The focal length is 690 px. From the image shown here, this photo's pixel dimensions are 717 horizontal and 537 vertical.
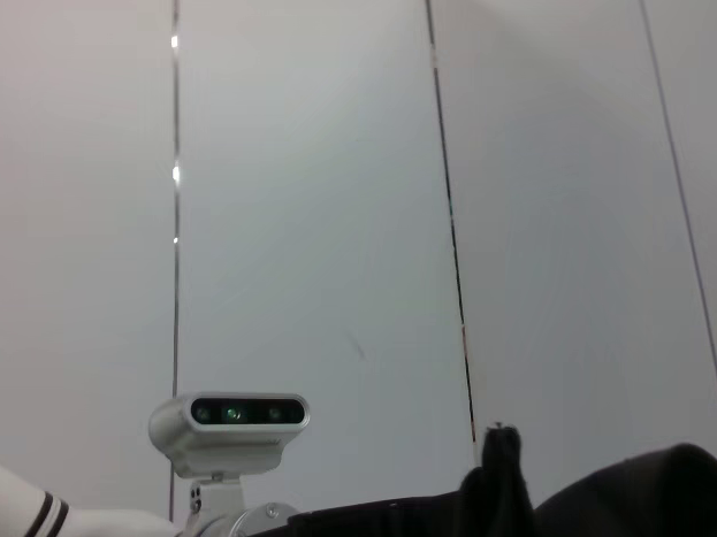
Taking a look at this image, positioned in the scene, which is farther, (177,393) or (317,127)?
(317,127)

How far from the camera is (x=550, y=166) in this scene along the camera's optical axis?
2.786ft

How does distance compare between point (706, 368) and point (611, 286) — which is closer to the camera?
point (706, 368)

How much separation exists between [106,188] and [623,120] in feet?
1.993

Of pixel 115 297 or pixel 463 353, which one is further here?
pixel 463 353

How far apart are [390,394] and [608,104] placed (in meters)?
0.456

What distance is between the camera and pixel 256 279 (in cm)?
91.4

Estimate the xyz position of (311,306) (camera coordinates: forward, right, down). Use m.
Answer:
(0.933, -0.063, 0.051)

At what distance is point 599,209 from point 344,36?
503 mm

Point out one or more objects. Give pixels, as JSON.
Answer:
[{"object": "black food bag", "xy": [634, 500]}]

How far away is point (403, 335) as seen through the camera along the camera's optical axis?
3.189 feet

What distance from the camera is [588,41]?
80.5cm

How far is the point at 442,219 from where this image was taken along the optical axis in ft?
3.412

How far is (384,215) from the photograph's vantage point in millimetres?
1010

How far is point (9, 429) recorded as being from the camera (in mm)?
767

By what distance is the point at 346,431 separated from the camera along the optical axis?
910 mm

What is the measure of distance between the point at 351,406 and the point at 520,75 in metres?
0.489

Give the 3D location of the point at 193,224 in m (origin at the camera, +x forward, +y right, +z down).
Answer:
(0.900, -0.212, -0.056)
